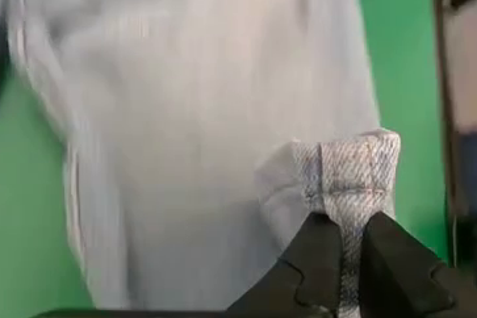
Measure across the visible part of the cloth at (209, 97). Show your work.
Physical span ≈ 23.6 cm
Edges: (55, 124), (369, 69)
Span in pixels = √((369 - 55)² + (124 - 69)²) = 319 px
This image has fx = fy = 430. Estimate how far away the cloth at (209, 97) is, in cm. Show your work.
Distance = focal length · physical span / span in pixels = 430 · 23.6 / 319 = 31.8 cm
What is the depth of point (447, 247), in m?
0.349
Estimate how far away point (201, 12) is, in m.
0.301
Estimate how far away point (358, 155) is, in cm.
9.5
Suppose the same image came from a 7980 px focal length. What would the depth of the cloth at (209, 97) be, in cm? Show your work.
Distance = focal length · physical span / span in pixels = 7980 · 23.6 / 319 = 590.4 cm
